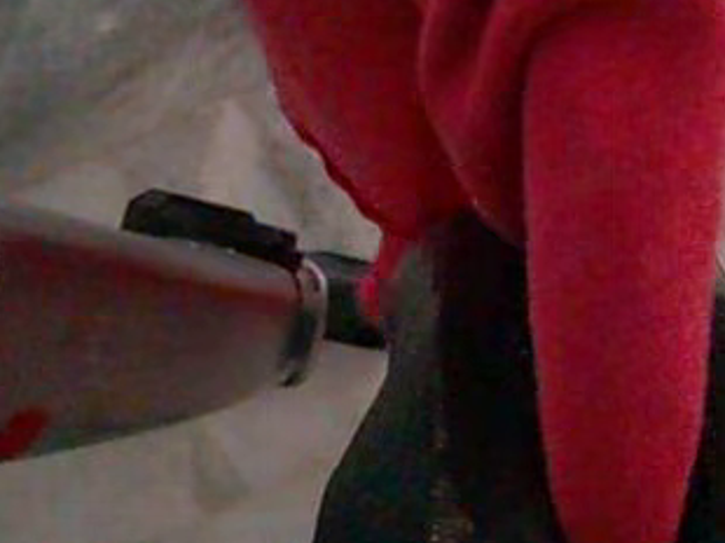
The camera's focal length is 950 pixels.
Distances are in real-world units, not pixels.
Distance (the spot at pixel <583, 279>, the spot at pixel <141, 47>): 0.756 metres
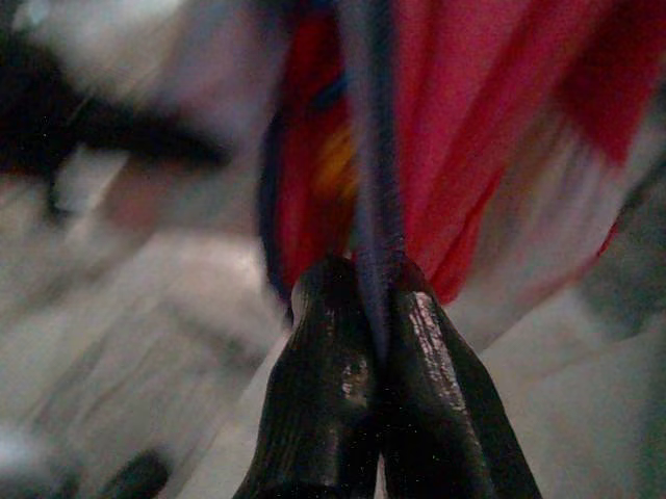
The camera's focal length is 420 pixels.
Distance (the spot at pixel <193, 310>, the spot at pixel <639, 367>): 0.881 metres
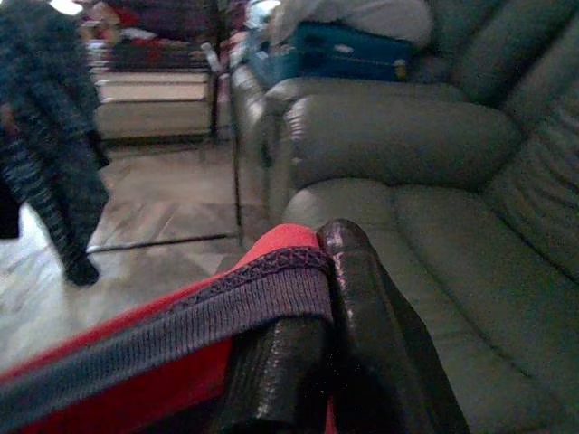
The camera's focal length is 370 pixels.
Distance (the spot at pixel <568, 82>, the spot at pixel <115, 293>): 1.199 metres
